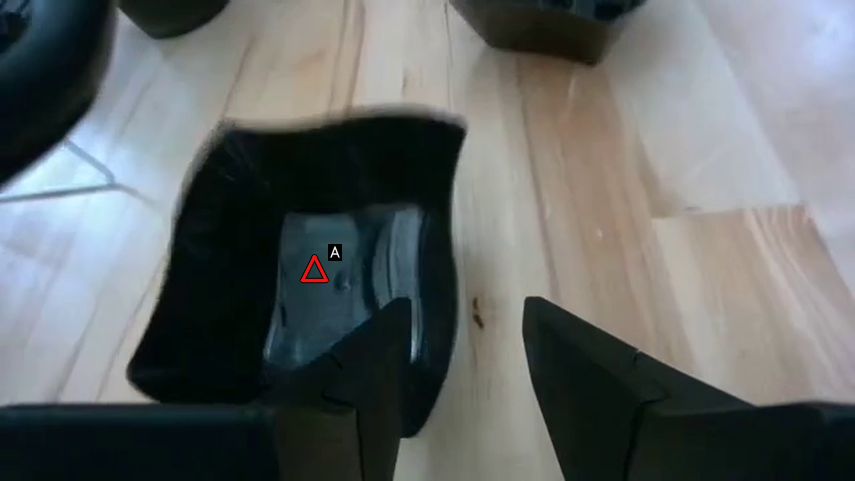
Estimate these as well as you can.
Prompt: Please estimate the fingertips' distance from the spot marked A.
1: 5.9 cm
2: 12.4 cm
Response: 1

